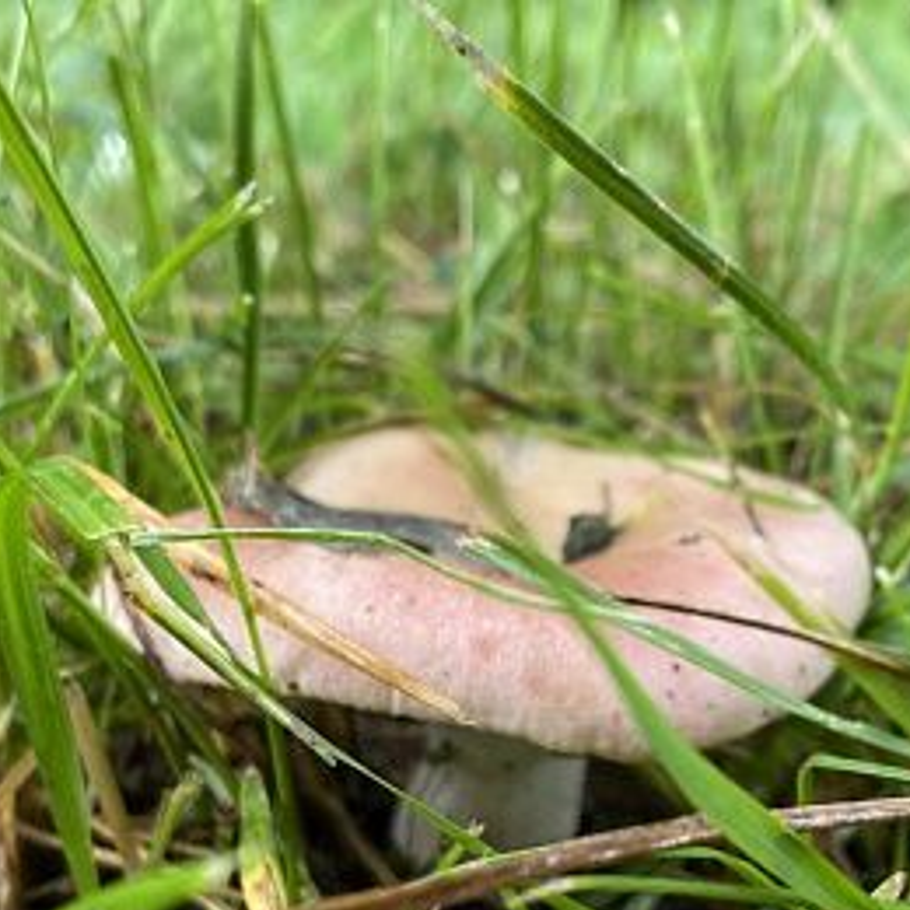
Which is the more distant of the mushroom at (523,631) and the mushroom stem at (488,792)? the mushroom stem
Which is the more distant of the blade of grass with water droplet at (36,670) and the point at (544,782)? the point at (544,782)
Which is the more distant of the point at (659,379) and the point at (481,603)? the point at (659,379)
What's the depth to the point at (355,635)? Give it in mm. 230 mm
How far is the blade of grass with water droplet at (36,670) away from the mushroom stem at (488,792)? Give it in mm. 80 mm
